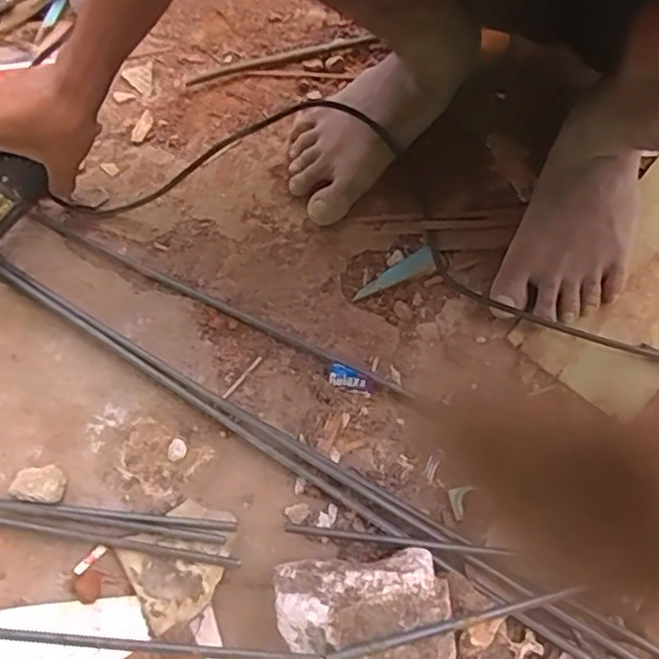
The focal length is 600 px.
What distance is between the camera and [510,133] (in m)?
0.607

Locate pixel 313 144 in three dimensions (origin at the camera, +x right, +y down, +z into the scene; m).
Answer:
(-0.016, -0.184, 0.601)

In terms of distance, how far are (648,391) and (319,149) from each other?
379 mm

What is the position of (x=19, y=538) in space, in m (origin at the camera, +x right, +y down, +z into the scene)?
(-0.273, 0.185, 0.543)

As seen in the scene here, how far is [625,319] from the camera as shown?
1.766 feet

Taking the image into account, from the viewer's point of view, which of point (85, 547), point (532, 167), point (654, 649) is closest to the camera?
point (654, 649)

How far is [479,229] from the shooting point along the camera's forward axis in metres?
0.578

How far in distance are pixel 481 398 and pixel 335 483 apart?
0.152 meters

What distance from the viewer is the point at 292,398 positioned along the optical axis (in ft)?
1.820

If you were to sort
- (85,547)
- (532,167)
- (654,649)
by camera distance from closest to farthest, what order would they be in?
(654,649), (85,547), (532,167)

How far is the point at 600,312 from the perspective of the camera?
0.542 metres

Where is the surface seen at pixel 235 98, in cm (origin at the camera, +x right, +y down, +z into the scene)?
(-9.9, -24.6, 64.6)

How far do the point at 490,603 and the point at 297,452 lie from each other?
19.5 centimetres

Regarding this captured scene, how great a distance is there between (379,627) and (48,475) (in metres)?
0.311

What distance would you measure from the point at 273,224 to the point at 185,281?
0.336 ft

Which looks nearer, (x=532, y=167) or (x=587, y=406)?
(x=587, y=406)

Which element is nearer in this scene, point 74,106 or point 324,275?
point 74,106

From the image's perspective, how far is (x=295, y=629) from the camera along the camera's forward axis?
0.443 meters

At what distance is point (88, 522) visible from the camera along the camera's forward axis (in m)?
0.534

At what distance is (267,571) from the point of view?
1.703ft

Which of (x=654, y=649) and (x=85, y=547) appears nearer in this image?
(x=654, y=649)

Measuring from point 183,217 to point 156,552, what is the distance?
0.316 meters

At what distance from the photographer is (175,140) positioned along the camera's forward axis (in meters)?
0.643
